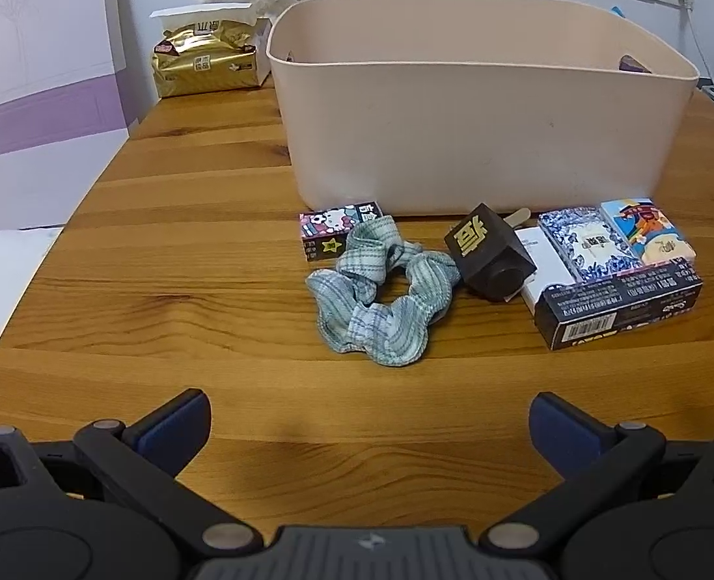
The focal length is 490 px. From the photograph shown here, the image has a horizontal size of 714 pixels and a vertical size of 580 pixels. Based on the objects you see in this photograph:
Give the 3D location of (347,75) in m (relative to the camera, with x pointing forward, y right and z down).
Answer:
(0.243, -0.006, -0.115)

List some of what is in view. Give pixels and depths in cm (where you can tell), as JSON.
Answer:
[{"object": "scrunchie", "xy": [381, 291]}, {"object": "bin", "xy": [476, 114], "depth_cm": 25.8}, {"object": "desk", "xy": [215, 310], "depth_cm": 28.5}]

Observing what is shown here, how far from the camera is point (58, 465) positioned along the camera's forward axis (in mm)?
83

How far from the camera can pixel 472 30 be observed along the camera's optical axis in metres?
0.396

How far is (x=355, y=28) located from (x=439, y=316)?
0.295m

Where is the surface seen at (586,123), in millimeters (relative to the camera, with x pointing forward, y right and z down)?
(258, 138, -100)

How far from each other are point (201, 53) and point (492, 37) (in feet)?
1.074

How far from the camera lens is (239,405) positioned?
23.9 cm

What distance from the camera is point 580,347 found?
0.248m

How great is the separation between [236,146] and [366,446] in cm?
31.2

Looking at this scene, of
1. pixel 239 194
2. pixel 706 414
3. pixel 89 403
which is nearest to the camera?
pixel 706 414

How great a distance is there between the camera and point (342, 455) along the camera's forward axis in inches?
8.52

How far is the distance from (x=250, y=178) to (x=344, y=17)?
0.171 m

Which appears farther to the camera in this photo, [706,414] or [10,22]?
[10,22]

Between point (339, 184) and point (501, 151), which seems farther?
point (339, 184)

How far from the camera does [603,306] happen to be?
238 millimetres

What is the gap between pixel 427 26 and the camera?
39.5 cm

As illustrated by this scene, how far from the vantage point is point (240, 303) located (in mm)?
288
